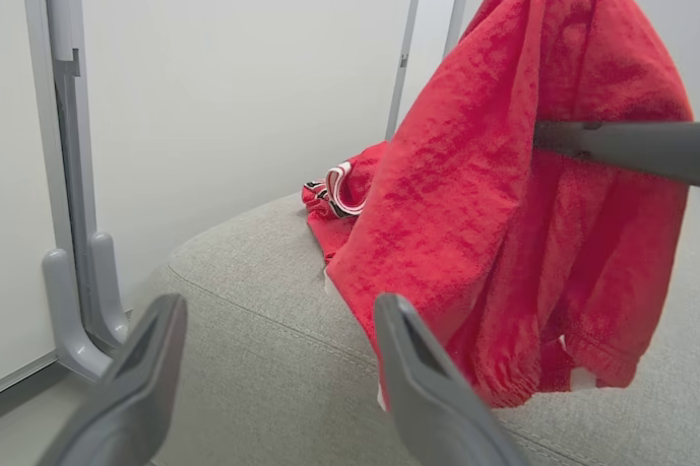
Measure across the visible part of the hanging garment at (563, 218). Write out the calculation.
True span ≈ 13.2 cm
Opposite edges: (420, 93), (662, 304)
Span in the image = √((662 - 420)² + (304 - 93)²) = 321 px
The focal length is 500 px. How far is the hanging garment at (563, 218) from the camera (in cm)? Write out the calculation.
Depth = focal length · true span / span in the image = 500 · 13.2 / 321 = 20.6 cm
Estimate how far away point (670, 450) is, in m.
0.303
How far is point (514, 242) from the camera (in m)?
0.212
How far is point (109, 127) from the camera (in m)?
0.715
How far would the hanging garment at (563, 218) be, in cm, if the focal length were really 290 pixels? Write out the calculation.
Depth = focal length · true span / span in the image = 290 · 13.2 / 321 = 11.9 cm
